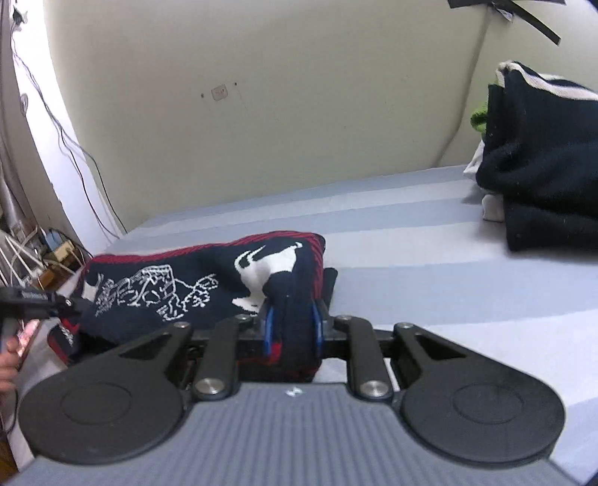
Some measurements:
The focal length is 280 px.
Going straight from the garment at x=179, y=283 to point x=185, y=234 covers 26.8 cm.
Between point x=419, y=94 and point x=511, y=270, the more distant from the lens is point x=419, y=94.
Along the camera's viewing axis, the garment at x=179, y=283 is 21.4 cm out.
